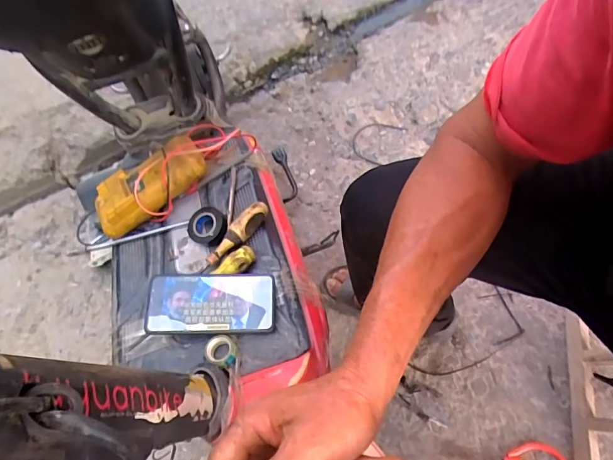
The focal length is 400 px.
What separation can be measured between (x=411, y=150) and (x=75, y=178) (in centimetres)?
118.0

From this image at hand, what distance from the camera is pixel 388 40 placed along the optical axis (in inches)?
52.51

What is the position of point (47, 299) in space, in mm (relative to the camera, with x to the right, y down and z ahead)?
(-687, 183, 1067)

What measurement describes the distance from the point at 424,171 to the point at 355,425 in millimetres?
218

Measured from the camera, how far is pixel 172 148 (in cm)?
62.8

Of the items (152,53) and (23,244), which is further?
(23,244)

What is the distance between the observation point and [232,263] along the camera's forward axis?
55.1 centimetres

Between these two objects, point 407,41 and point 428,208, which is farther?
point 407,41

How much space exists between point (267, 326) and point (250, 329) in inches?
0.86

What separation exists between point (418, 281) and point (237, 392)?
26.9cm

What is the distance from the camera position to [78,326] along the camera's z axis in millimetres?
1006

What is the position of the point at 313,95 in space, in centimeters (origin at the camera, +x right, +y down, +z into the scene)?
(2.2, -43.1, 128.9)

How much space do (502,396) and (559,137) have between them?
2.061 feet

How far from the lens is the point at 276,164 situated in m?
1.13

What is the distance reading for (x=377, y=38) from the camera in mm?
1328

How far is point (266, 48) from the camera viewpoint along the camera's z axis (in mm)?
1550

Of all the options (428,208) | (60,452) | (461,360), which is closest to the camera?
(60,452)

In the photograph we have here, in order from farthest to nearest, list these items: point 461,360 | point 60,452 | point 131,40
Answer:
point 461,360, point 131,40, point 60,452

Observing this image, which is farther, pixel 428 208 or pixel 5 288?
pixel 5 288

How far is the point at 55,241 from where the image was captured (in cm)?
119.0

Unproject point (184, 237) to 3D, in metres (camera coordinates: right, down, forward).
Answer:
(-0.187, 0.011, 0.615)

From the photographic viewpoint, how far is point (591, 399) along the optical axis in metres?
0.71

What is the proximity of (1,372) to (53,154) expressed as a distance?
1528 millimetres
